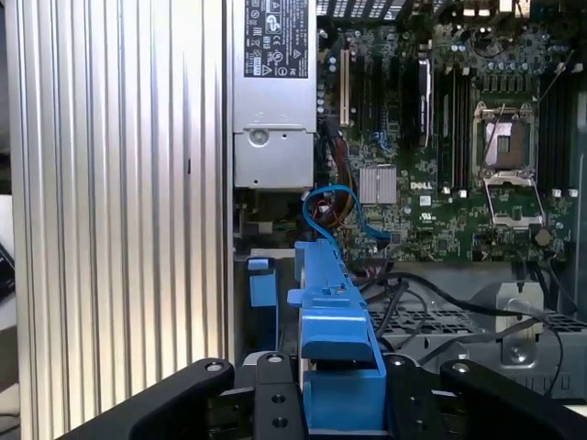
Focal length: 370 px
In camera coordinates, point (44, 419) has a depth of 0.451 m.
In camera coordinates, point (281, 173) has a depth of 0.288 m.
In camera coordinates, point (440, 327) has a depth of 0.387 m.
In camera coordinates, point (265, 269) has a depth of 0.302 m.
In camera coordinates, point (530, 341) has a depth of 0.368 m.
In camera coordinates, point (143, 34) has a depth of 0.438 m.
